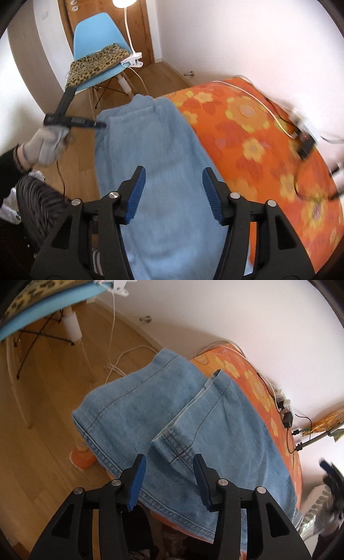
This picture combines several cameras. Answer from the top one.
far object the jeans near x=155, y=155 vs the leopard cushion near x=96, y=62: the leopard cushion
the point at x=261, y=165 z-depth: 0.261 metres
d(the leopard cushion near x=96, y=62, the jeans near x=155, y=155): 0.643 metres
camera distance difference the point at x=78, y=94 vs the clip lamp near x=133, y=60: 0.704 metres
